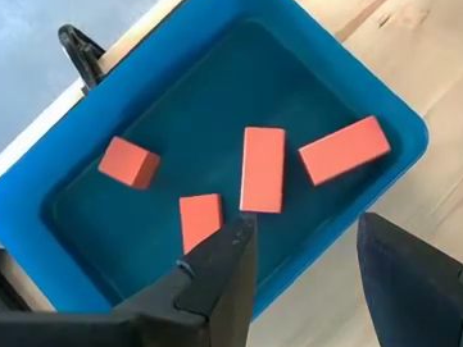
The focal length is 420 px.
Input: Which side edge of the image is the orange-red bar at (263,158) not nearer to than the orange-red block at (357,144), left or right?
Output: right
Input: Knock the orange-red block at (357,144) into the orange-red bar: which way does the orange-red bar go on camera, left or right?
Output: left
